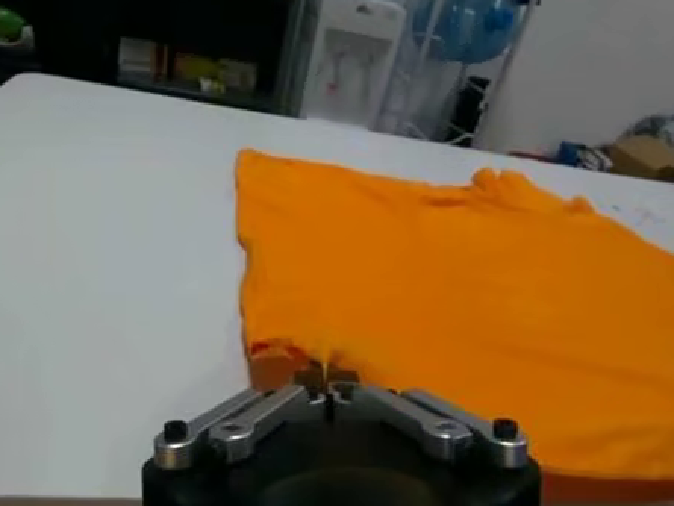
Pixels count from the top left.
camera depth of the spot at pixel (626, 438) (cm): 32
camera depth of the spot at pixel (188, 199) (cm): 48
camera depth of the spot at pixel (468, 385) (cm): 35
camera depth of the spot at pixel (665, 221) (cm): 76
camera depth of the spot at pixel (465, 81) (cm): 217
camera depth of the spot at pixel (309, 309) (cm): 37
